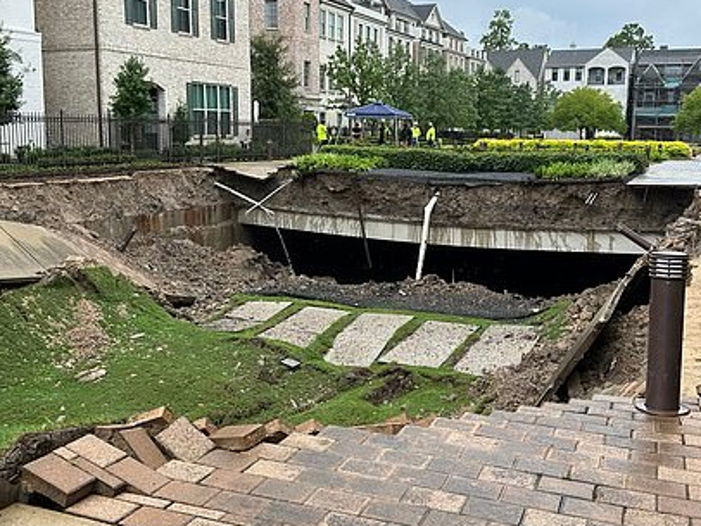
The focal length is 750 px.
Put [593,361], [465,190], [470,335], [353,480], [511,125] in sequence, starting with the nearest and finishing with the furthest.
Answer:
[353,480] < [593,361] < [470,335] < [465,190] < [511,125]

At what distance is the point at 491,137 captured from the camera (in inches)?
2289

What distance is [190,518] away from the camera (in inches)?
134

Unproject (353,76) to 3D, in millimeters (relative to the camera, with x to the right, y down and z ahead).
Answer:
(150, -10198, 40724)

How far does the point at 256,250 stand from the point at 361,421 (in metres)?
14.2

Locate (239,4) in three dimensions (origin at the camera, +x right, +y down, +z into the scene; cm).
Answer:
(-463, -1079, 3110)

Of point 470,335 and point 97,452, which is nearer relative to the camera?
point 97,452

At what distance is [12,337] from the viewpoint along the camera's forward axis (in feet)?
33.0

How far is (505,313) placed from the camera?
14.0 m

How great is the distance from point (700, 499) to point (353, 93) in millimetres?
39589

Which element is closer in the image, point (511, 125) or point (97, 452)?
point (97, 452)

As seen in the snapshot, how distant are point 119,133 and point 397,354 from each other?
14204 millimetres

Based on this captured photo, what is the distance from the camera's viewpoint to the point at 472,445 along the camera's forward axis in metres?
4.43

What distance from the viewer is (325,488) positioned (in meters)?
3.72

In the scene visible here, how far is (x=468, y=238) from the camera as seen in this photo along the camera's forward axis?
19498 millimetres

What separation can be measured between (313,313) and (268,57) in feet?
91.9

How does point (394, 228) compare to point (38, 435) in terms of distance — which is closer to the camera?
point (38, 435)

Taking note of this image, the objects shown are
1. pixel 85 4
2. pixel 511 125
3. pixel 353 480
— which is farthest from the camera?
pixel 511 125

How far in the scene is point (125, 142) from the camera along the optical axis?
880 inches

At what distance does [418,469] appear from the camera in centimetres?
400

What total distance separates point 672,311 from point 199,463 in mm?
3092

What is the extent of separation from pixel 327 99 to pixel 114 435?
43941mm

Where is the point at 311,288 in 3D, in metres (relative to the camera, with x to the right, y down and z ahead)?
(-0.84, 0.56, 16.48)
